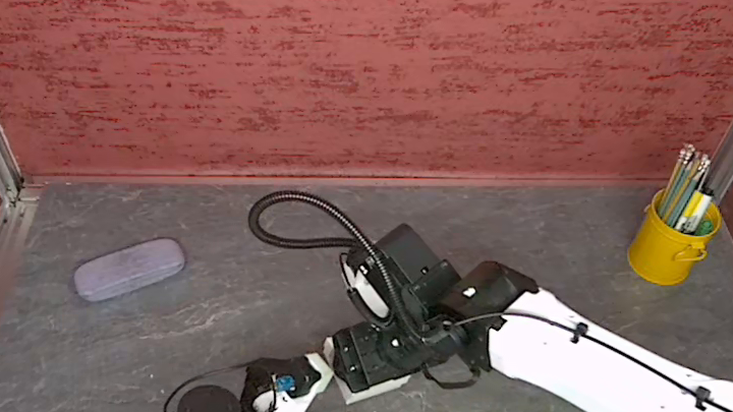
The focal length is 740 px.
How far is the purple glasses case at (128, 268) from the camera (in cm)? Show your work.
True span ≈ 17.1 cm
Edges: (71, 286), (184, 249)
Apparent span = √((184 - 71)² + (286 - 249)²) = 119 px
Distance from the camera = focal length · true span / apparent span = 740 · 17.1 / 119 = 106.3 cm
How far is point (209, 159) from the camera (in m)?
1.237
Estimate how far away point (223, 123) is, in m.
1.166
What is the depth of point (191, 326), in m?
1.057
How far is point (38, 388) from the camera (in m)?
0.993
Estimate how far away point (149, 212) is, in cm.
119.6
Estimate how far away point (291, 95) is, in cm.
112.2
